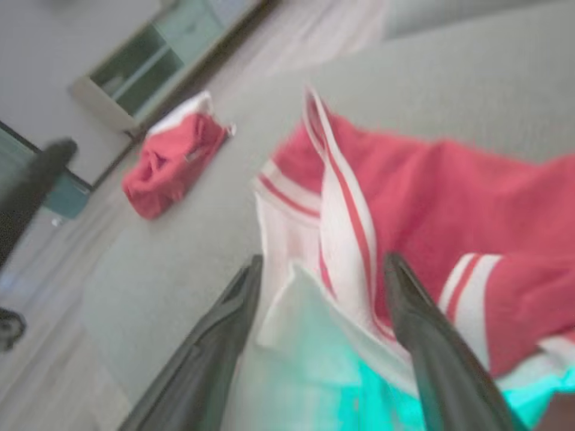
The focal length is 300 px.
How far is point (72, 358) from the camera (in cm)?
102.6
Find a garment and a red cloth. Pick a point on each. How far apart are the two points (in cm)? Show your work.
Garment: at (513, 216), depth ≈ 11.9 cm
Red cloth: at (179, 150), depth ≈ 37.5 cm
Difference across the image ≈ 27.9 cm
Depth difference = 37.5 - 11.9 = 25.6 cm
Total distance = sqrt(difference across the image^2 + depth difference^2) = sqrt(27.9^2 + 25.6^2) = 37.9 cm
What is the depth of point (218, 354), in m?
0.07
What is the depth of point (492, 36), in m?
0.25
